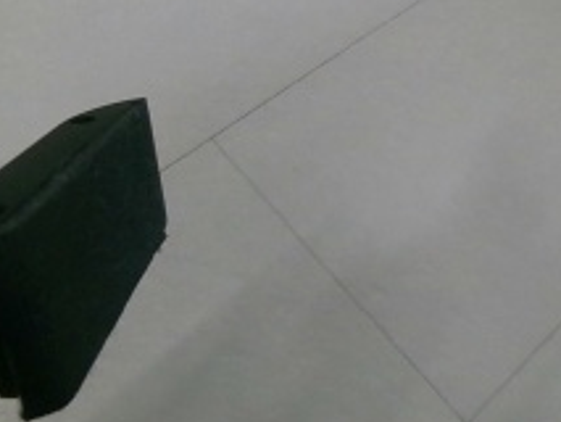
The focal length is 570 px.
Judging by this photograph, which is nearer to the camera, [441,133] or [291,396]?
[291,396]

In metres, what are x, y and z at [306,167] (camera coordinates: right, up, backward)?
(0.007, 0.011, -0.147)

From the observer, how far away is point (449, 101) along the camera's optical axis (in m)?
0.151

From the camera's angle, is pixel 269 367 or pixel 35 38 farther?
pixel 35 38

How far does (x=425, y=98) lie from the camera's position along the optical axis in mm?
152

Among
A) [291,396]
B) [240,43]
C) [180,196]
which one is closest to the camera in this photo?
[291,396]

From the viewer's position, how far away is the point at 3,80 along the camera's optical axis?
0.168 m

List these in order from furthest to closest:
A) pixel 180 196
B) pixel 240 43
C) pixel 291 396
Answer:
1. pixel 240 43
2. pixel 180 196
3. pixel 291 396

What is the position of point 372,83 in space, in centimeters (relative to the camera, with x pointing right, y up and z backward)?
(2.6, 3.6, -15.6)

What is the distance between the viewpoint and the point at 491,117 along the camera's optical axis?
0.483ft

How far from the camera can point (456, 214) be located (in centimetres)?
13.7

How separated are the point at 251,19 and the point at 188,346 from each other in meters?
0.096

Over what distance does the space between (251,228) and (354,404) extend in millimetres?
47

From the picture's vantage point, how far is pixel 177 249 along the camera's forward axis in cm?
14.1

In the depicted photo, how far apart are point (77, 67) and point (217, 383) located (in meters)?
0.098

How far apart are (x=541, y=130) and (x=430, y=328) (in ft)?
0.205

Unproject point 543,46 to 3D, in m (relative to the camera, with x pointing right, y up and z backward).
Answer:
(0.077, 0.048, -0.155)

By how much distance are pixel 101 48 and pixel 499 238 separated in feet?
0.400

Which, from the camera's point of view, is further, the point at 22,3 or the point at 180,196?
the point at 22,3

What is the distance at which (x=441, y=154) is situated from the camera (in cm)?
14.4

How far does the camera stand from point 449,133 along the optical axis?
14.7cm

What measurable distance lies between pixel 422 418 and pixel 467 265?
3.6 centimetres

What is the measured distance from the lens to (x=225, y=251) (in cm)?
13.9
